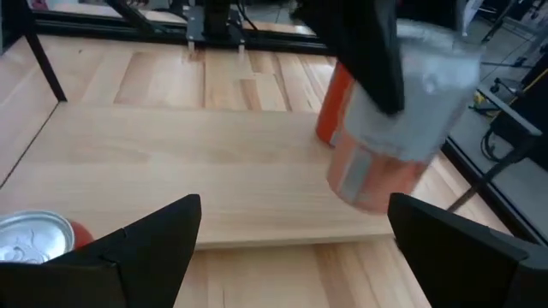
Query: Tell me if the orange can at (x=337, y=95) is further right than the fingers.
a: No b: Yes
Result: b
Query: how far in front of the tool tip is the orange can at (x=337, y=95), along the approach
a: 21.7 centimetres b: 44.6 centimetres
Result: a
